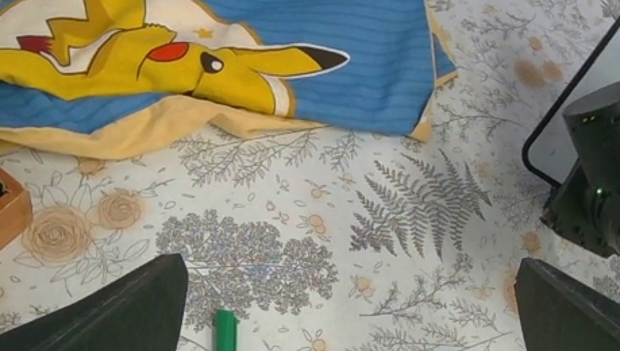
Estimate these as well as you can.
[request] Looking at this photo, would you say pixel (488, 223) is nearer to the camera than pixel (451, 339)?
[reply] No.
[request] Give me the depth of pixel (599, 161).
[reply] 33.2 centimeters.
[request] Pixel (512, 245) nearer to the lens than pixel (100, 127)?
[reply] No.
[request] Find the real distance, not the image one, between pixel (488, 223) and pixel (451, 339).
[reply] 11.9 centimeters.
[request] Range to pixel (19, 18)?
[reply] 41.9 centimeters.
